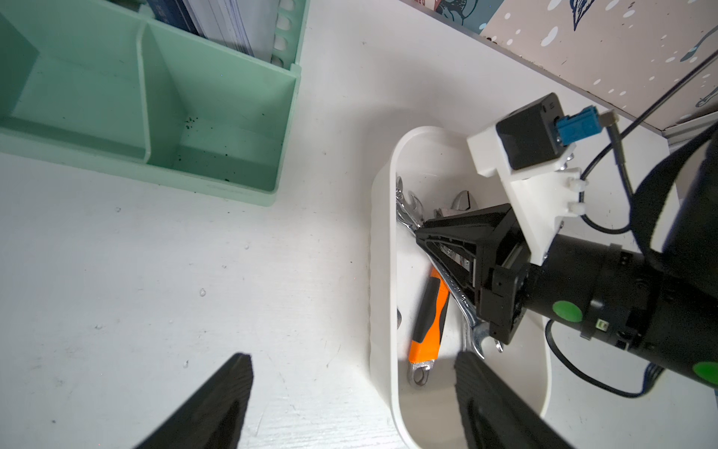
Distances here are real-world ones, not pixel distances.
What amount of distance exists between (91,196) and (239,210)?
101 millimetres

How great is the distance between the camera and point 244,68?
0.162 meters

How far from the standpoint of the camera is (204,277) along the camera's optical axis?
204 mm

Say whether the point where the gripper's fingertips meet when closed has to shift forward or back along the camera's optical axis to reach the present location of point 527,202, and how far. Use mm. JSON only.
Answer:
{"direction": "forward", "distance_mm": 58}

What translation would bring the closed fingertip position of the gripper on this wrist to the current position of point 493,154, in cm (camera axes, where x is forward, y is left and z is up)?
(5.4, -8.2, 8.6)

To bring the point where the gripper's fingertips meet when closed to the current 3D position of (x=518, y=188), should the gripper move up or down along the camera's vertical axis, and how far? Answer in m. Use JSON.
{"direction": "up", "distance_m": 0.068}

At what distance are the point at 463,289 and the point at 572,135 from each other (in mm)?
124

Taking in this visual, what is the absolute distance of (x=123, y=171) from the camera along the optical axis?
0.180m

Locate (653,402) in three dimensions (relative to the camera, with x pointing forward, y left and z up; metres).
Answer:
(0.387, -0.461, -0.264)

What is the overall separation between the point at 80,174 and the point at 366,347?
265mm

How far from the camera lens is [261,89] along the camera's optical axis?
177mm

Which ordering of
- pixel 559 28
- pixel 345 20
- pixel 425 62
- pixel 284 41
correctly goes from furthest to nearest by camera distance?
pixel 559 28, pixel 425 62, pixel 345 20, pixel 284 41

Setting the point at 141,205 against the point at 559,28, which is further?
the point at 559,28

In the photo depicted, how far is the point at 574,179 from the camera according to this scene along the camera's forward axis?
15.5cm

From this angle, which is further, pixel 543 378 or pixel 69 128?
pixel 543 378

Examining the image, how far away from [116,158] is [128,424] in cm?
17.0

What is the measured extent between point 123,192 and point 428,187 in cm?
28.4

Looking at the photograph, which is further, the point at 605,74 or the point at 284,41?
the point at 605,74

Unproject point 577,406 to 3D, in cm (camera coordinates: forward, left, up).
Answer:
(32.9, -29.1, -22.9)

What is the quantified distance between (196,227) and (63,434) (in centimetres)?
14.4

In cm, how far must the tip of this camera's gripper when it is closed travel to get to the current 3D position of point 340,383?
16.0

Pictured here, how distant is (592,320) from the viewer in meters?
0.150

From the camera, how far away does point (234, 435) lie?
83 mm

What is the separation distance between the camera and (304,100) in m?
0.262

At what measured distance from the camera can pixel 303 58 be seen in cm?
27.1

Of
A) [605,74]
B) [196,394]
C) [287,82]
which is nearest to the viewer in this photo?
[196,394]

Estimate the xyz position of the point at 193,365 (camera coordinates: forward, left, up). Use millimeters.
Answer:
(192, 122, -104)
